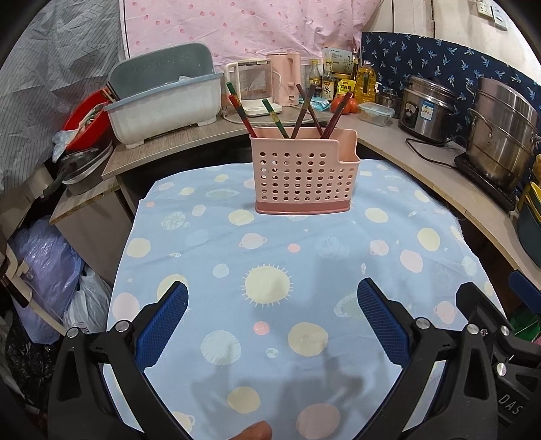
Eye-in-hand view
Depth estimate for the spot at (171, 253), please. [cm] 32 cm
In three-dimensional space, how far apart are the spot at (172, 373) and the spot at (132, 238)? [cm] 26 cm
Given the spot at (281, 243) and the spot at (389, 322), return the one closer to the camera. The spot at (389, 322)
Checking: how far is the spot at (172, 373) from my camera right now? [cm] 18 cm
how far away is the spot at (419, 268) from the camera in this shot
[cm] 27 cm
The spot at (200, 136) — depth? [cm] 56 cm
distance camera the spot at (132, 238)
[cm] 34 cm
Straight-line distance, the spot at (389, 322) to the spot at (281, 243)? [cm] 26 cm
